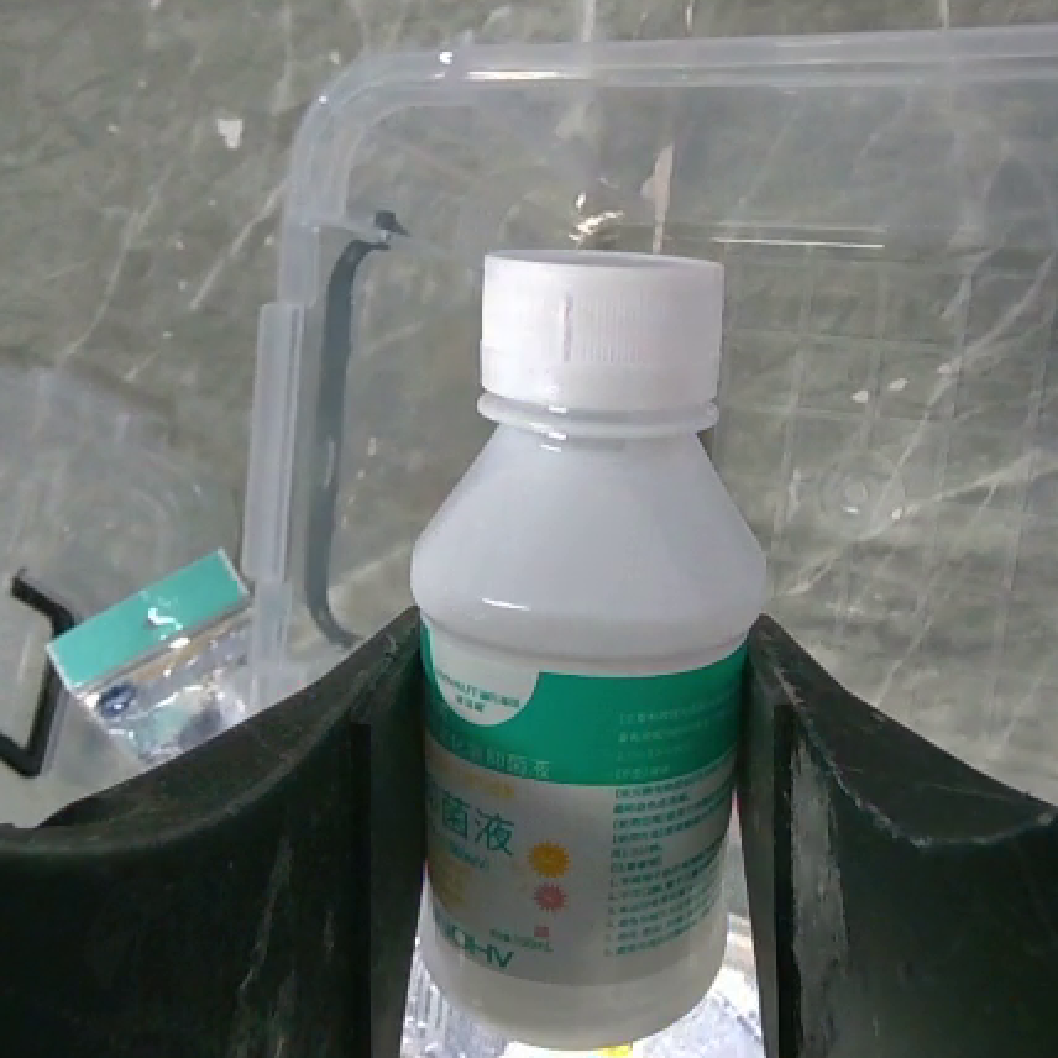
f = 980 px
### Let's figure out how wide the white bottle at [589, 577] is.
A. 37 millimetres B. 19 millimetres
A

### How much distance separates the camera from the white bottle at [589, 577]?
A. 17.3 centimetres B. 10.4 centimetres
B

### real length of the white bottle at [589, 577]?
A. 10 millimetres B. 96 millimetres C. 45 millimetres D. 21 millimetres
B

